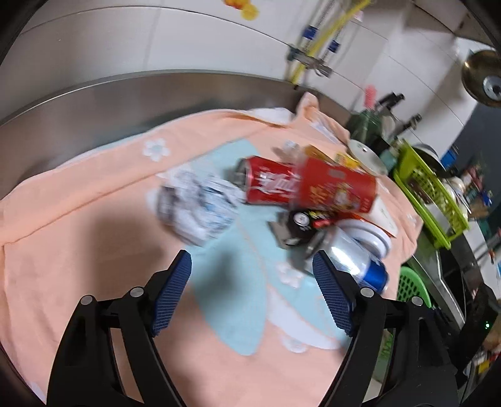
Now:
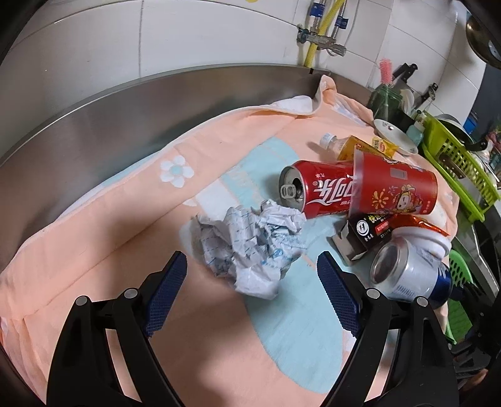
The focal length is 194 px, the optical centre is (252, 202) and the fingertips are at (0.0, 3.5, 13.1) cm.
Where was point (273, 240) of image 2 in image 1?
[207, 196]
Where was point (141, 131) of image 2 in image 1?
[134, 114]
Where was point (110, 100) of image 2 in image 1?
[115, 85]
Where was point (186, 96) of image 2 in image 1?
[177, 92]
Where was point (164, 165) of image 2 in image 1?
[148, 143]
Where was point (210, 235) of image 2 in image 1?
[169, 194]
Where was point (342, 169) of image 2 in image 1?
[286, 167]
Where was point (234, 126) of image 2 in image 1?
[211, 123]
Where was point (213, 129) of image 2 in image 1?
[193, 122]
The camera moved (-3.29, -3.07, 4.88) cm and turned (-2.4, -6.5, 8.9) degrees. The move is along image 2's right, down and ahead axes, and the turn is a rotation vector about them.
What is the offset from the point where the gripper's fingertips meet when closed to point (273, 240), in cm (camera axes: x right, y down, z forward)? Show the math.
Same point in image 1: (207, 196)
Lens distortion: small
Corrected for the turn = (207, 196) rotated by (2.4, 6.5, -8.9) degrees = (229, 193)
Disparity in y = 193 - 240 = -47 px
Pixels from centre = 193 - 202 = -9 px
Depth = (focal length * move down - pixels from centre * move ahead) / disparity = (194 * (-3.07) - (-9) * 4.88) / (-47) = (-595.58 - (-43.92)) / (-47) = -551.66 / (-47) = 11.7 cm
Right of the camera = (x - centre x) * depth / focal length = (273 - 252) * 11.7 / 194 = 1.3 cm
Down from the camera = (y - centre y) * depth / focal length = (240 - 202) * 11.7 / 194 = 2.3 cm
Offset = (right, down, depth) - fingertips = (1.3, 2.3, 11.7) - (0.0, 3.5, 13.1) = (1.3, -1.2, -1.4) cm
Between the fingers? maybe
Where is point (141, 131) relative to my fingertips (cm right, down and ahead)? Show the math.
Same point in image 1: (134, 114)
Lens distortion: too large to triangulate
Depth by eye ≈ 19.3 cm
Right of the camera ≈ -13.2 cm
Down from the camera ≈ -8.5 cm
Offset = (right, down, depth) - fingertips = (-13.2, -8.5, 19.3) - (0.0, 3.5, 13.1) = (-13.2, -12.0, 6.2) cm
Between the fingers? no
